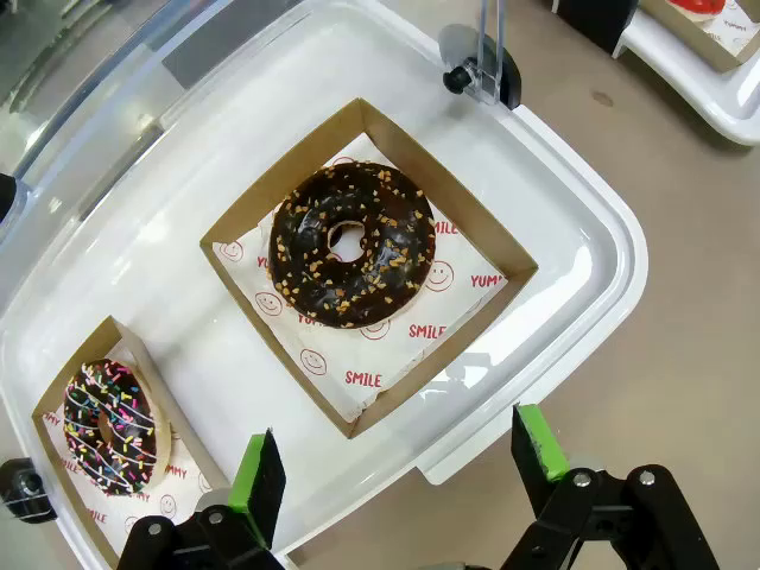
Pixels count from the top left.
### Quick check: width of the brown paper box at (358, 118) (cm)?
about 13.3 cm

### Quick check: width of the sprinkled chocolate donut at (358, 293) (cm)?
about 8.8 cm

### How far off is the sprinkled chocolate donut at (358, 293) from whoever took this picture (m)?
about 0.210 m

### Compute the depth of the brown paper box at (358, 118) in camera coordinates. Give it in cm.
about 24.1 cm

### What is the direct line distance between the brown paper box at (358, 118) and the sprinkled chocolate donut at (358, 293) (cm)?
about 10.9 cm

